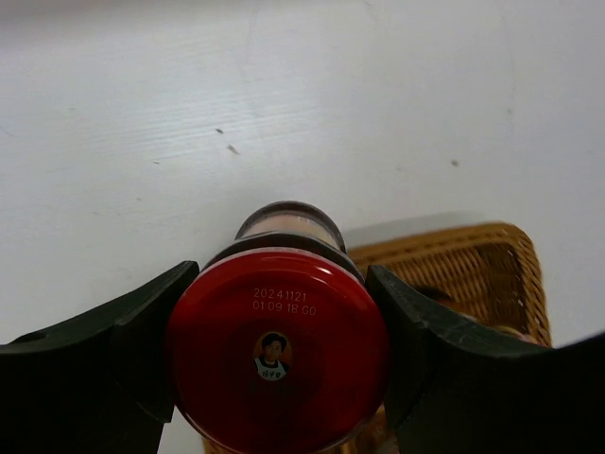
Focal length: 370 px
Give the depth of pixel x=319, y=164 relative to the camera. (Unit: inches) 12.9 inches or so.
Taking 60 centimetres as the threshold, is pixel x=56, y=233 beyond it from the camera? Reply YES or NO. NO
